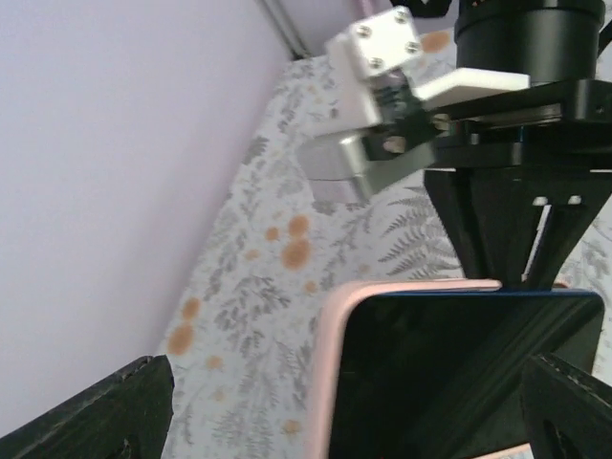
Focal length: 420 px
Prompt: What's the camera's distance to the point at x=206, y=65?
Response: 23.5 inches

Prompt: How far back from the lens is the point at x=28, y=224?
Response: 16.5 inches

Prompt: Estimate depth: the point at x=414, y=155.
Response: 5.4 inches

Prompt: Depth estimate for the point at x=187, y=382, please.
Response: 19.2 inches

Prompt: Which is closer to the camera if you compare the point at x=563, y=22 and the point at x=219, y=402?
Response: The point at x=563, y=22

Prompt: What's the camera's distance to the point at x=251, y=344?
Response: 18.5 inches

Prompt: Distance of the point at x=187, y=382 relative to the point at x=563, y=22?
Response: 19.0 inches

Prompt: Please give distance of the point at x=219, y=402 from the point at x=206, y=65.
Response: 17.6 inches

